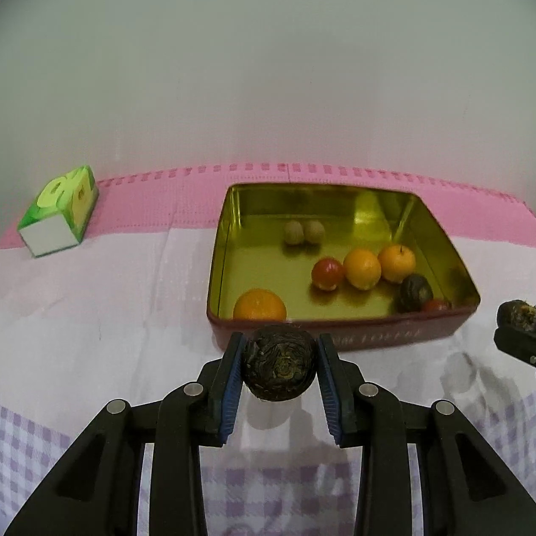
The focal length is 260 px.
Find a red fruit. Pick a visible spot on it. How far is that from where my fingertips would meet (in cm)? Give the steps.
Where the fingertips would meet: pixel (279, 339), depth ≈ 13.1 cm
Red fruit: pixel (327, 273), depth ≈ 23.0 cm
Forward = object depth - fingertip depth = 23.0 - 13.1 = 9.9 cm
Right of the fingertips ≈ 4.3 cm
Down from the fingertips ≈ -3.3 cm
Straight-line distance = √(forward² + right² + down²) = √(9.9² + 4.3² + (-3.3)²) = 11.3 cm
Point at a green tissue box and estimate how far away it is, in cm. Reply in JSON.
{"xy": [60, 211], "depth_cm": 23.4}
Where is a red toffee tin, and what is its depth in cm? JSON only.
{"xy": [384, 335], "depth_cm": 19.2}
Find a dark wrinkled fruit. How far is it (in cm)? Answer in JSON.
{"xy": [279, 363], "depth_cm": 9.9}
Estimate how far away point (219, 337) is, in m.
0.186
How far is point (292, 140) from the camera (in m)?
0.371
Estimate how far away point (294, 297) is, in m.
0.240
